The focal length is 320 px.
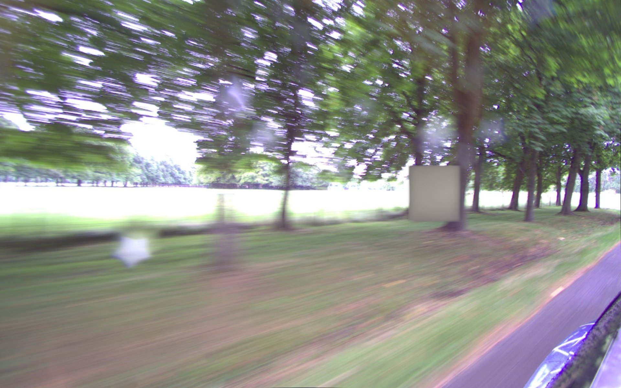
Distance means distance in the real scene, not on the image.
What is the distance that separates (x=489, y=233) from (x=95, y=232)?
43.4ft

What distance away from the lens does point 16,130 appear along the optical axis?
32.1 feet

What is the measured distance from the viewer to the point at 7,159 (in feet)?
34.9

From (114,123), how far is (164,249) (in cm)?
370

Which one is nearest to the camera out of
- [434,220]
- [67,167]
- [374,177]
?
[67,167]

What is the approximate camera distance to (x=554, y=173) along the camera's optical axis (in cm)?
3925

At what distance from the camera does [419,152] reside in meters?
19.0

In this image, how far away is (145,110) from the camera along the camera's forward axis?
9.30 metres

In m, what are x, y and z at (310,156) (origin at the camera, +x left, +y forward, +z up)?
(-0.17, 14.89, 1.50)

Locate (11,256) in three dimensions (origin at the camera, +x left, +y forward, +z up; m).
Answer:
(6.69, 7.28, -1.44)

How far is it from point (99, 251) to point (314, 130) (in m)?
8.55

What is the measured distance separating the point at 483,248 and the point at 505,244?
5.13 feet

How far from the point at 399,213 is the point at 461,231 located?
751cm

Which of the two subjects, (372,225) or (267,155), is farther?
(267,155)

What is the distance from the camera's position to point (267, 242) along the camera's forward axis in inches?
371

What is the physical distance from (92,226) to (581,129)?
25709 mm

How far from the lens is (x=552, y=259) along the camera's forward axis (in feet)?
27.1

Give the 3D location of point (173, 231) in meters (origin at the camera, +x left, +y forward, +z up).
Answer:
(4.28, 10.35, -1.29)

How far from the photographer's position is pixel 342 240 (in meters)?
10.3

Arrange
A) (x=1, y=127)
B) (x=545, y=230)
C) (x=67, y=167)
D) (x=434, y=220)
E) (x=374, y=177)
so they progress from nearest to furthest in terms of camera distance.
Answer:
(x=1, y=127) → (x=67, y=167) → (x=545, y=230) → (x=434, y=220) → (x=374, y=177)

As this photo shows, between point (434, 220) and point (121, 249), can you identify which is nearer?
point (121, 249)

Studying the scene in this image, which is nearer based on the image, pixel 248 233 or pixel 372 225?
pixel 248 233

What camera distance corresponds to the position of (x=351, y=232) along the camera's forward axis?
12.2 metres
